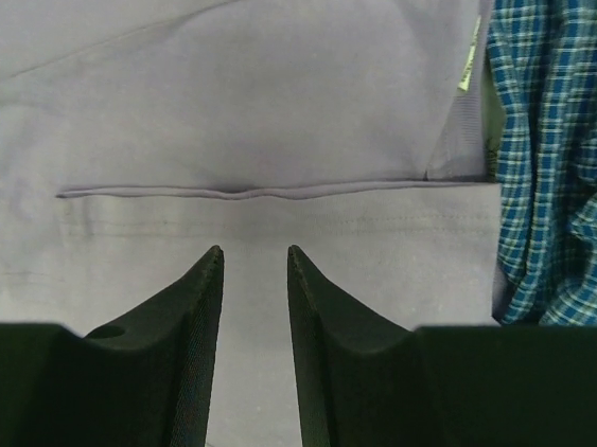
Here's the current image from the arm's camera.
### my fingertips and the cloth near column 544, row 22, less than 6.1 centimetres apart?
No

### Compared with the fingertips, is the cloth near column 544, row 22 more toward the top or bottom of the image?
Top

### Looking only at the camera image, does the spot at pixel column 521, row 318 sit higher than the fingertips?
No

